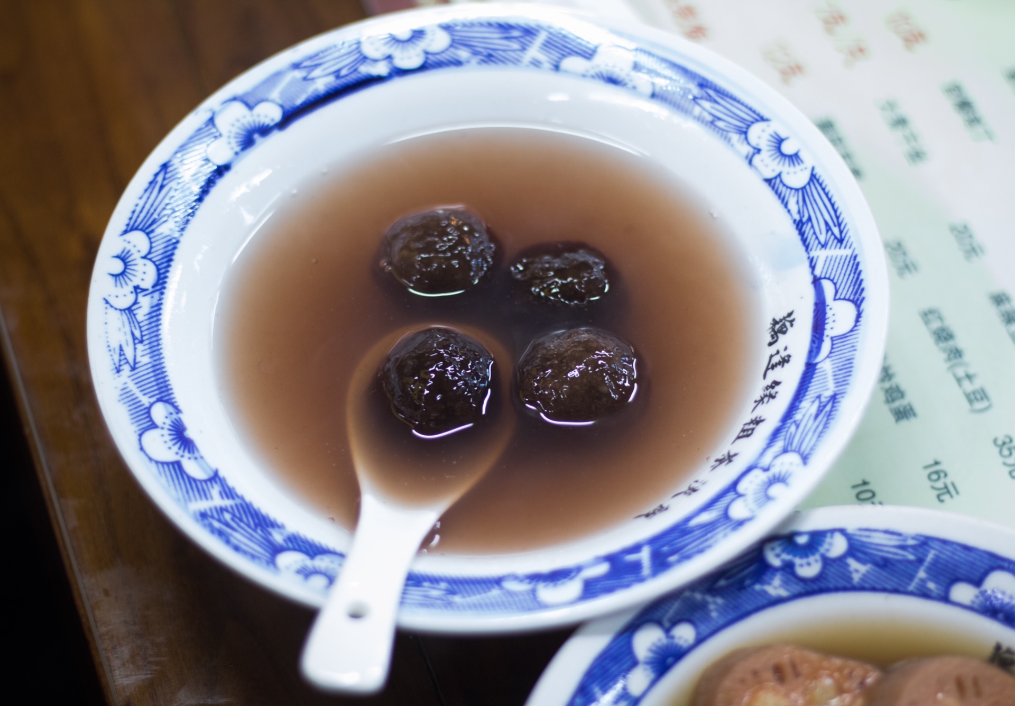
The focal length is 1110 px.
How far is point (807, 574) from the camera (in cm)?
26.3
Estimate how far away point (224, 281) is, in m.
0.323
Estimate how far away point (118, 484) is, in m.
0.308
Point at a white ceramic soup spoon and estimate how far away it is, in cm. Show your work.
Location: (393, 519)
Endpoints: (332, 690), (460, 327)
Span in the image = √((460 − 332)² + (690 − 327)²) = 385 px
True span ≈ 9.8 cm
Depth = focal length × true span / span in the image = 1110 × 9.8 / 385 = 28.3 cm
